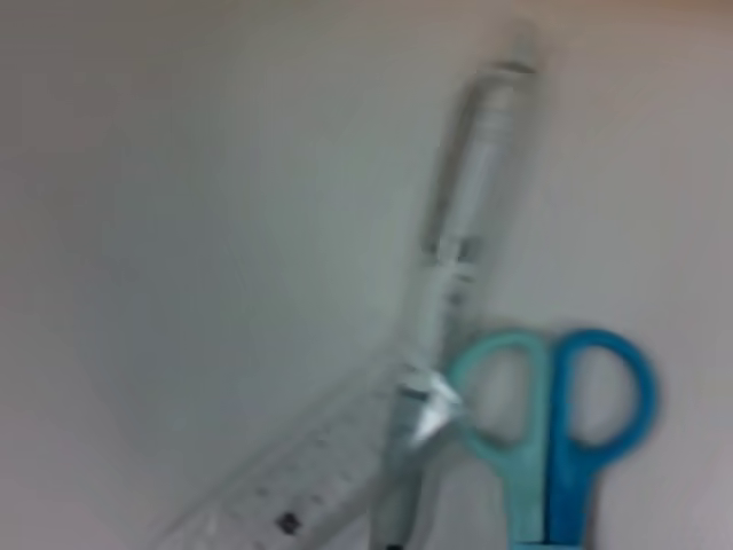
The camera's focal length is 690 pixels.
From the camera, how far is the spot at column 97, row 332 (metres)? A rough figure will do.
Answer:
Approximately 0.19 m.
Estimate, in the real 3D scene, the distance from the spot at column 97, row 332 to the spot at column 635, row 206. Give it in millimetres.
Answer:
Approximately 144 mm.
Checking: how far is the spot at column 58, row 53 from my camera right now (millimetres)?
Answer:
Approximately 187 mm.
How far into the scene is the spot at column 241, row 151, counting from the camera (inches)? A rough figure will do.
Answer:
Approximately 7 in.
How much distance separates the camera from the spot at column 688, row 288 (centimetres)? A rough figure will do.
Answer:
Approximately 17 cm.
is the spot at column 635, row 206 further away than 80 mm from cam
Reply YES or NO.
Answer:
YES.
